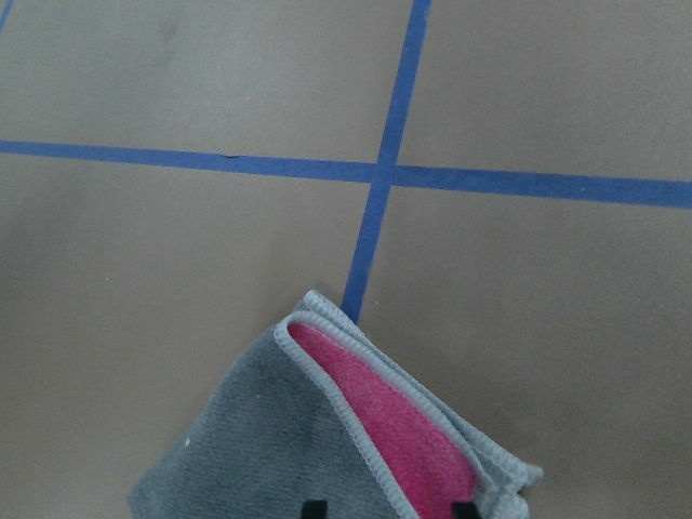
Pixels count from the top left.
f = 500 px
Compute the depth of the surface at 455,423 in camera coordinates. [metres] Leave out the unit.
0.179
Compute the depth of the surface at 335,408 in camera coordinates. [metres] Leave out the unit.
0.195
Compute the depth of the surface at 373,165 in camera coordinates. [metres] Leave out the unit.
0.236
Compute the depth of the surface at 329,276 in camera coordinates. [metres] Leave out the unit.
0.231
